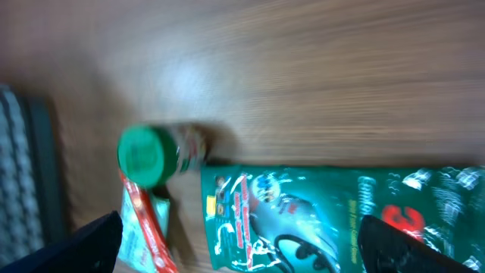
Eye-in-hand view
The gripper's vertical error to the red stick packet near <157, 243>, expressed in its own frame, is 19.3 centimetres down.
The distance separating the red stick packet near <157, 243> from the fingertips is 27.5 centimetres.
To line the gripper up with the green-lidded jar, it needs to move 7.9 centimetres left.
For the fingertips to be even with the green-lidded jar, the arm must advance 14.1 centimetres.
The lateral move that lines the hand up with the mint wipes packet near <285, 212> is 4.9 centimetres right.
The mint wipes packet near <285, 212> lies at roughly 26.9 centimetres from the camera.
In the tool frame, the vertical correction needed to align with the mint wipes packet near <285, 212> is 11.8 centimetres down.
